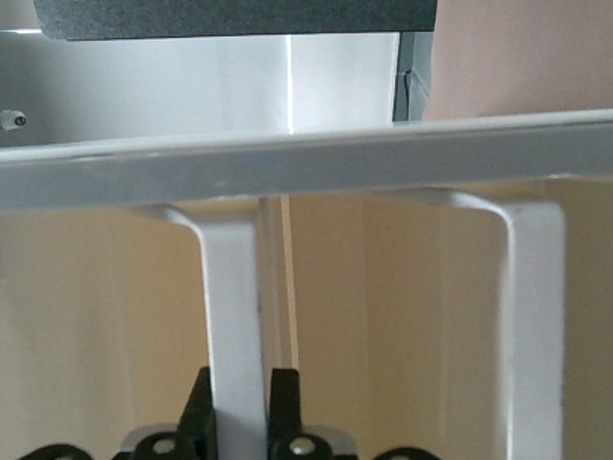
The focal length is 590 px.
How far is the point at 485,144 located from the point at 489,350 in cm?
6.4

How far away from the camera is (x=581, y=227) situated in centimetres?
23.0

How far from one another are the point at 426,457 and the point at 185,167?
7.5 centimetres

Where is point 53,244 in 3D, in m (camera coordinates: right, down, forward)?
(-0.076, 0.004, 0.174)

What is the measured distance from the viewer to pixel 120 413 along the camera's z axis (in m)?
0.217

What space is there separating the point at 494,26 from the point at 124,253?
30.5 cm

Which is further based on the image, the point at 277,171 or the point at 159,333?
the point at 159,333

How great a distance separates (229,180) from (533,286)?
7.0cm

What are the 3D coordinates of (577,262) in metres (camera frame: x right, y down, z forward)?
(0.106, 0.013, 0.234)

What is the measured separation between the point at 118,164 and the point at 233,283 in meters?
0.036

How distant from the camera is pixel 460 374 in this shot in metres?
0.205

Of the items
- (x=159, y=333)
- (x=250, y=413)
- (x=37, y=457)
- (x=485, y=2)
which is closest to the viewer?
(x=37, y=457)

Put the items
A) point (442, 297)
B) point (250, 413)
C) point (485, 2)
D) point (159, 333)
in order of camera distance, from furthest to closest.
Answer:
point (485, 2), point (159, 333), point (442, 297), point (250, 413)

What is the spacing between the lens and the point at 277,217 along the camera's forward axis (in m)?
0.163

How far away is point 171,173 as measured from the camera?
12.3cm

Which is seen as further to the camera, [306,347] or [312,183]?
[306,347]

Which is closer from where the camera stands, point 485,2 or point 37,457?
point 37,457

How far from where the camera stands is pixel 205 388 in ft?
0.485

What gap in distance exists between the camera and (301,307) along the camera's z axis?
31.7 centimetres

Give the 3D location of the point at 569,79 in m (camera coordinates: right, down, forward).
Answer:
(0.135, -0.078, 0.301)

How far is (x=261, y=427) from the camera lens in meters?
0.136

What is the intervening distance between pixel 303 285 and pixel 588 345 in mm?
138

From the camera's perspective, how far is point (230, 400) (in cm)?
13.5
